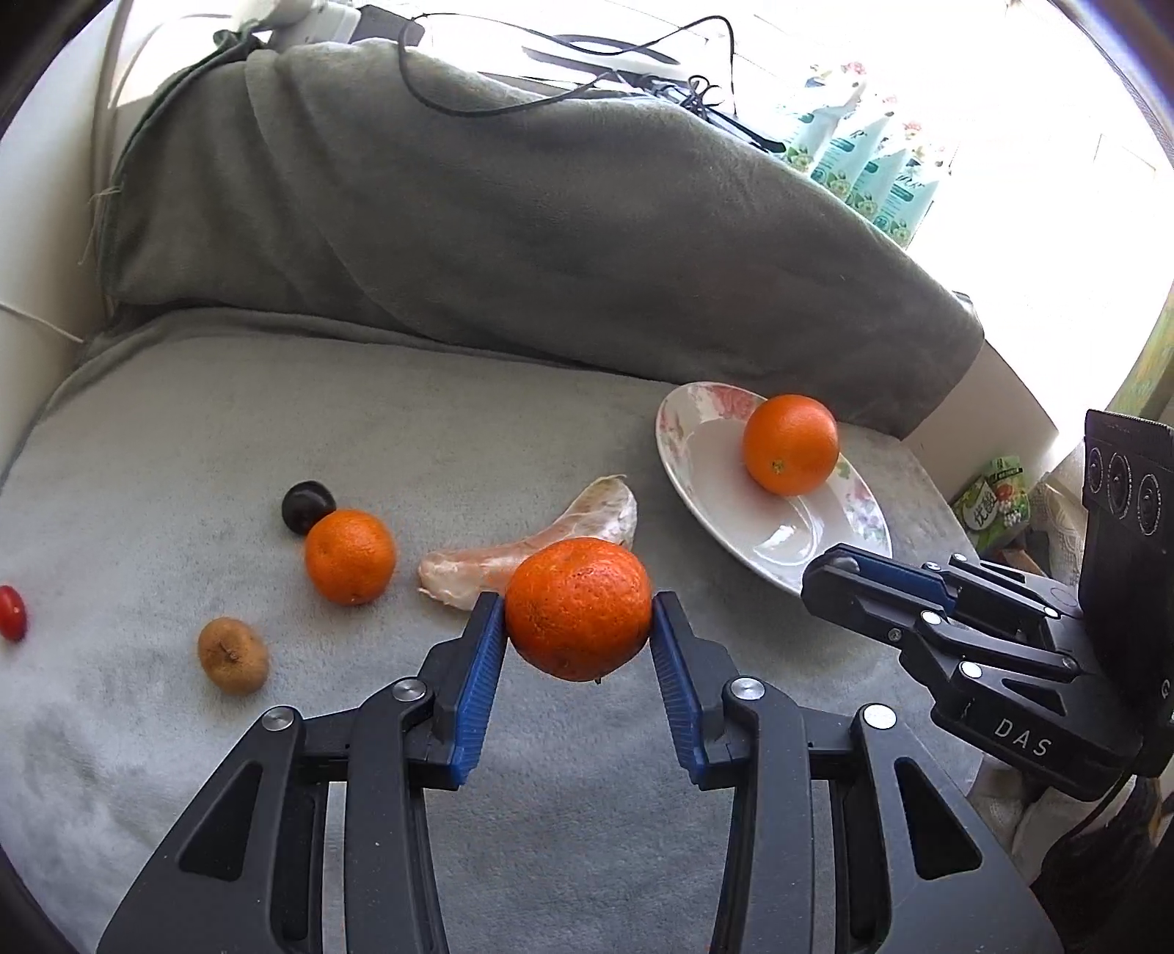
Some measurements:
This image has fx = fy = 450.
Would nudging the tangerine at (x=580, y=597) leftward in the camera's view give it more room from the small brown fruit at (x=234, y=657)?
No

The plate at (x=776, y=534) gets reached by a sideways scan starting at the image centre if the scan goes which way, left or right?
Right

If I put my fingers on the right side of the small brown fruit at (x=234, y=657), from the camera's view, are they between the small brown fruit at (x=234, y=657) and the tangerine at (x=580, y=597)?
Yes

